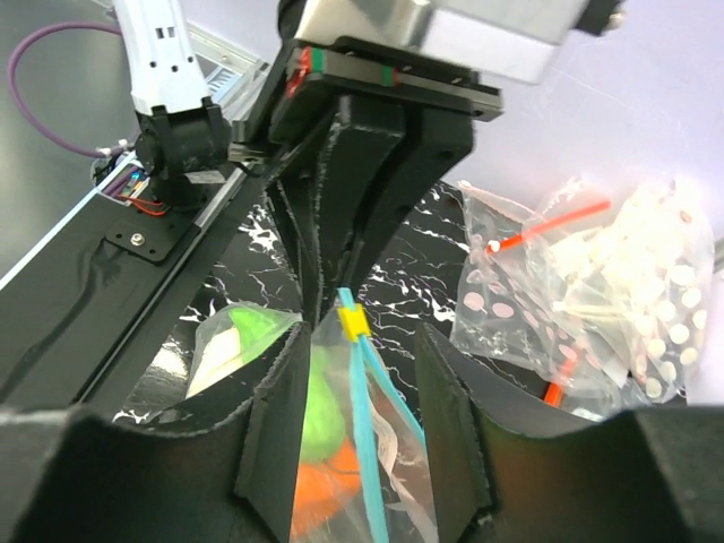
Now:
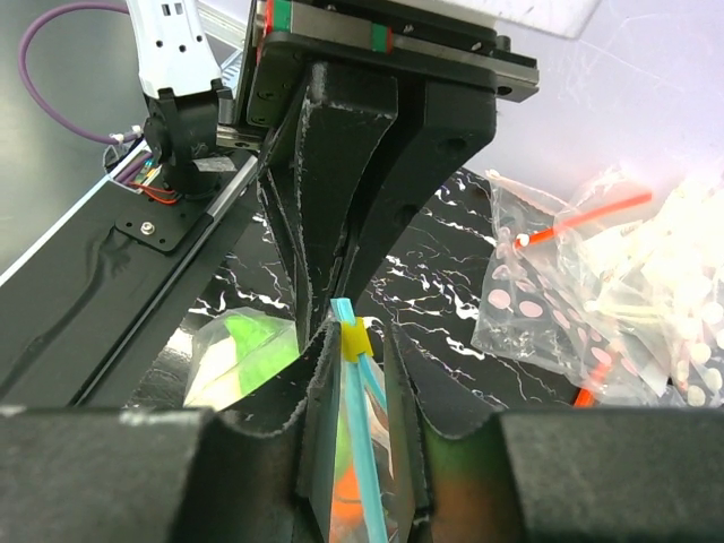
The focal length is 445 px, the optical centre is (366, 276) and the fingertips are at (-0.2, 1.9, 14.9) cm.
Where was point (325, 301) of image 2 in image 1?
[333, 290]
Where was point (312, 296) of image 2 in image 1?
[323, 286]
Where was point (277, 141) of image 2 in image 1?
[294, 156]
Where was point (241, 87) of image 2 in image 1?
[261, 111]
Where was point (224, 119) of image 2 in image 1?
[238, 138]
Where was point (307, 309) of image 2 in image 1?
[316, 298]
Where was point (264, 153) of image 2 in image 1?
[274, 166]
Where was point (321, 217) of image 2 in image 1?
[335, 217]
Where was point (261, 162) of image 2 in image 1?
[271, 174]
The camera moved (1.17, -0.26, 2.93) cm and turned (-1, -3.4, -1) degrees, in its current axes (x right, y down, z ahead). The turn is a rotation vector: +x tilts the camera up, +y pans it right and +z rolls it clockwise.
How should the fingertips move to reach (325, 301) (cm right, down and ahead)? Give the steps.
Match in image 1: (333, 290)
Lens distortion: small
Without the rotation = (333, 290) rotated by (1, 3.4, 1) degrees = (359, 282)
Shift in x = 359 - 325 = 34 px
Pixels from centre = 359 - 366 = -7 px
Depth = (focal length × move right - pixels from centre × move ahead) / shift = (445 × 1.17 - (-7) × 2.93) / 34 = (520.65 - (-20.51)) / 34 = 541.16 / 34 = 15.9 cm
Right of the camera = (x - centre x) × depth / focal length = (325 - 366) × 15.9 / 445 = -1.5 cm
Down from the camera = (y - centre y) × depth / focal length = (301 - 276) × 15.9 / 445 = 0.9 cm
From the fingertips = (right, down, depth) - fingertips = (-1.5, 0.9, 15.9) - (-0.2, 1.9, 14.9) = (-1.3, -1.0, 1.0) cm
Between the fingers? maybe
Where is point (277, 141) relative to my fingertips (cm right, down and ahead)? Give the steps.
Match in image 1: (294, 156)
Lens distortion: small
Without the rotation = (294, 156) rotated by (1, 3.4, 1) degrees = (323, 148)
Shift in x = 323 - 277 = 46 px
Pixels from centre = 323 - 366 = -43 px
Depth = (focal length × move right - pixels from centre × move ahead) / shift = (445 × 1.17 - (-43) × 2.93) / 46 = (520.65 - (-125.99)) / 46 = 646.64 / 46 = 14.1 cm
Right of the camera = (x - centre x) × depth / focal length = (277 - 366) × 14.1 / 445 = -2.8 cm
Down from the camera = (y - centre y) × depth / focal length = (141 - 276) × 14.1 / 445 = -4.3 cm
From the fingertips = (right, down, depth) - fingertips = (-2.8, -4.3, 14.1) - (-0.2, 1.9, 14.9) = (-2.6, -6.2, -0.8) cm
Between the fingers? no
